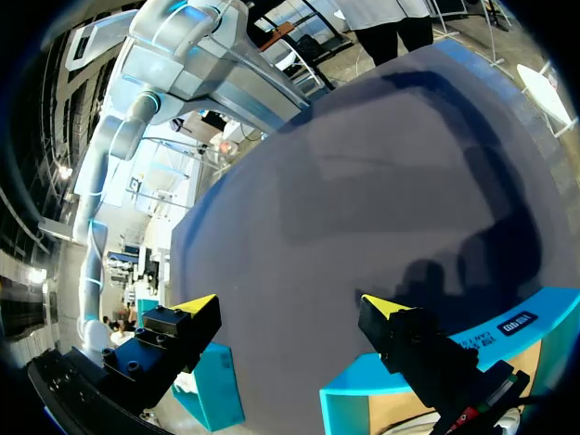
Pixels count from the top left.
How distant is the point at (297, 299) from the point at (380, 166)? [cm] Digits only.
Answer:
32.0
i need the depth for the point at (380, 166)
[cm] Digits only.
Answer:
34.5
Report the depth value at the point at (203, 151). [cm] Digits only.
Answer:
333.9
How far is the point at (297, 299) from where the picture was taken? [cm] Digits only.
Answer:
39.1
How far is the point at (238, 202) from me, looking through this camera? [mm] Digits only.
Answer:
628
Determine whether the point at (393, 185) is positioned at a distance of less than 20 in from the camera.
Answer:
yes
